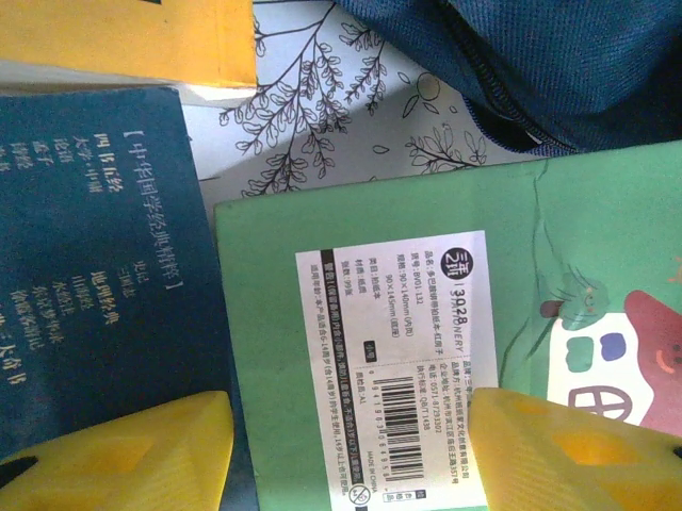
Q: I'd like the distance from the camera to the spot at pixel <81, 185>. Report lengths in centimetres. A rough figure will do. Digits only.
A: 8
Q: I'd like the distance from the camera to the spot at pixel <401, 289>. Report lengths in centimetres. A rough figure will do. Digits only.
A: 9
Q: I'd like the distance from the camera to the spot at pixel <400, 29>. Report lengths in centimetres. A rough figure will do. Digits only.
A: 10
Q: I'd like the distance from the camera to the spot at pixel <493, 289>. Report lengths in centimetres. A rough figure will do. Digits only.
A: 9
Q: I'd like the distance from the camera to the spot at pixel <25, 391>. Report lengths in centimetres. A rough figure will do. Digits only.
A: 7
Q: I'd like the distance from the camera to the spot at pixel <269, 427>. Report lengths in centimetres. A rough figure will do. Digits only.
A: 9
